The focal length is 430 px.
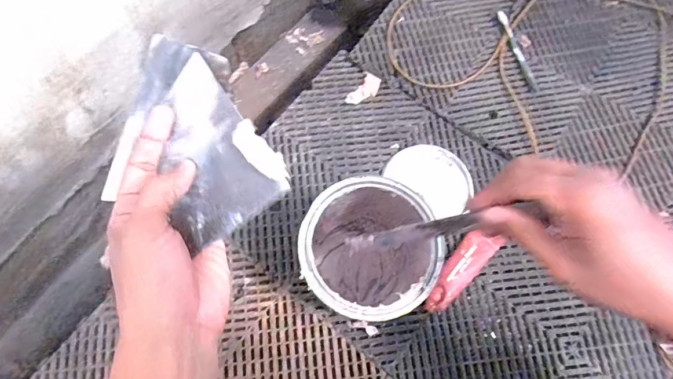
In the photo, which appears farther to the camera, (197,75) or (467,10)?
(467,10)

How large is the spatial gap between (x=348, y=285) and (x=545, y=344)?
12.32 inches

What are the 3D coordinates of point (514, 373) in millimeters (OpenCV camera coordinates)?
(267, 276, 637)

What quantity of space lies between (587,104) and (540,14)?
204 mm

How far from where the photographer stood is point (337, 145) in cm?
74.4

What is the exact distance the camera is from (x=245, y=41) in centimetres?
87.0

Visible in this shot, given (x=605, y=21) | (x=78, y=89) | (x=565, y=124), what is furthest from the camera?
(x=605, y=21)

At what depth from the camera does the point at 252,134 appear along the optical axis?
285 millimetres

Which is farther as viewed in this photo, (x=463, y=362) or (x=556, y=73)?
(x=556, y=73)

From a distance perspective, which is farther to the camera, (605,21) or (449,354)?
(605,21)

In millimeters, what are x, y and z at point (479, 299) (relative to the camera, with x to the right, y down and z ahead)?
(226, 174, 672)

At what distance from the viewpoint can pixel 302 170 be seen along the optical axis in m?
0.727

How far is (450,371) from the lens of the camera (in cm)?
63.6

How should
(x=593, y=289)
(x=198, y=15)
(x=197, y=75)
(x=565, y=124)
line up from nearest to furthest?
(x=593, y=289) → (x=197, y=75) → (x=198, y=15) → (x=565, y=124)

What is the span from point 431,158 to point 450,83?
0.149 m

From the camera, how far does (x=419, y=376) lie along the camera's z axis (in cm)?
63.4

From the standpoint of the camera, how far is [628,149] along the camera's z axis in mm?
752

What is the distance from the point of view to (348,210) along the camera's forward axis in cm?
62.1

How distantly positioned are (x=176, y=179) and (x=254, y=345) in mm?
418

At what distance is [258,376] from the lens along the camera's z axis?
2.045 ft

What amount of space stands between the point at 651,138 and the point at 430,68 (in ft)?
1.351

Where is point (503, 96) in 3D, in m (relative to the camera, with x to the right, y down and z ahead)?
(0.300, -0.167, 0.764)

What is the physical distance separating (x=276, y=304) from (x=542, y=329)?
0.411 metres
